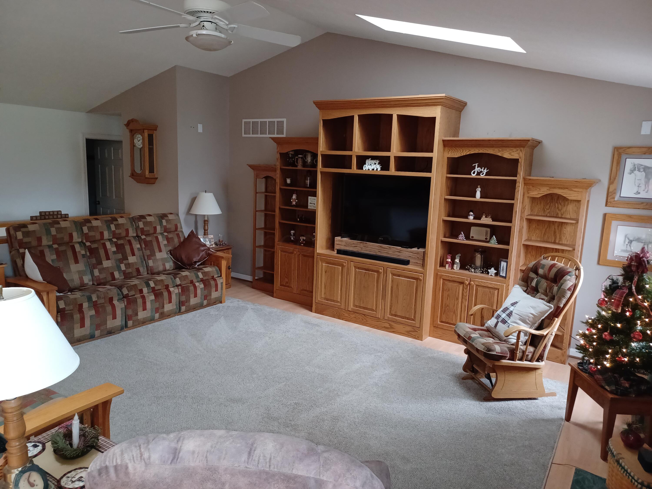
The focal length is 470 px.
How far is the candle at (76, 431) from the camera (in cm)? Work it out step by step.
Endpoints: (75, 413), (75, 448)
Actual size ~ 14.1 cm
Apparent size = 448 - 413 = 35 px
Distance = focal length * actual size / apparent size = 470 * 14.1 / 35 = 189.3 cm
